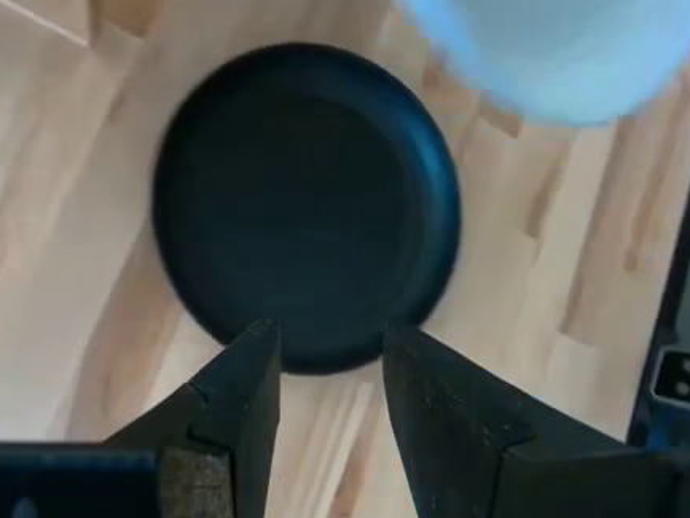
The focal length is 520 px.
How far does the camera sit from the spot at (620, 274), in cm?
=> 44.5 centimeters
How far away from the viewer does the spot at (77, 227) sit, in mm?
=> 273 millimeters
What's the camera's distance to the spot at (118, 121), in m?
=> 0.285 meters
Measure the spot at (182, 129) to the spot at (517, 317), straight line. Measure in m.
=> 0.273 meters
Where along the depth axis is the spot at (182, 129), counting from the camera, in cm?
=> 27.8 centimeters
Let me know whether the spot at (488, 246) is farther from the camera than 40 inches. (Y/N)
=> N
